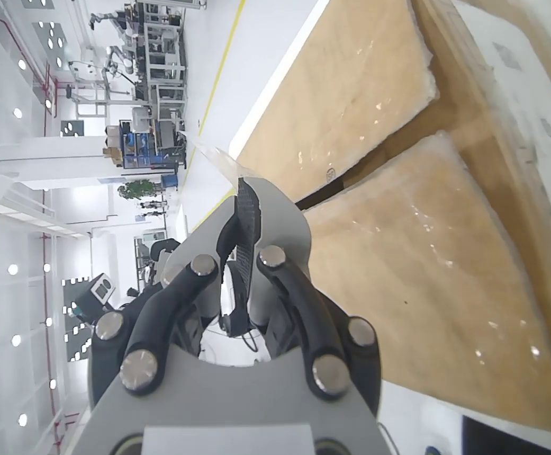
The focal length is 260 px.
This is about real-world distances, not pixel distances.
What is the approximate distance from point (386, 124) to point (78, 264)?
25.058ft

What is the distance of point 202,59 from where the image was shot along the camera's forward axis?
3174 millimetres

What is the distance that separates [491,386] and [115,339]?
133 millimetres

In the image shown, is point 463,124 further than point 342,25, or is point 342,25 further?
point 342,25

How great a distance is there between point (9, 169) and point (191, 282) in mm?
6409

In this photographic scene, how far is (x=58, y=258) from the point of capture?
5.658m

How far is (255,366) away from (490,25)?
0.191m

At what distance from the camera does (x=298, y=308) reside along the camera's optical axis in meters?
0.075

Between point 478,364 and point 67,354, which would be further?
point 67,354

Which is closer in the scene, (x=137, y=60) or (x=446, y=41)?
(x=446, y=41)

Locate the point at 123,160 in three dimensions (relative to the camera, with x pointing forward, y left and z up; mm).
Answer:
(4712, 3121, 1346)

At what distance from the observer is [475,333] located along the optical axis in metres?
0.108

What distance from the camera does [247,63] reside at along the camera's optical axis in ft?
6.590

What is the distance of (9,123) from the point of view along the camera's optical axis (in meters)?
3.991

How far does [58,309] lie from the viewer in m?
5.445

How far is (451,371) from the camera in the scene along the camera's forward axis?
0.388ft

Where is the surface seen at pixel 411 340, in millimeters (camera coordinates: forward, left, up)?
(136, -66, -55)

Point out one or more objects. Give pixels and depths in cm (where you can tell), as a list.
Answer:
- tape strip [222, 159]
- box [362, 86]: 13.3 cm
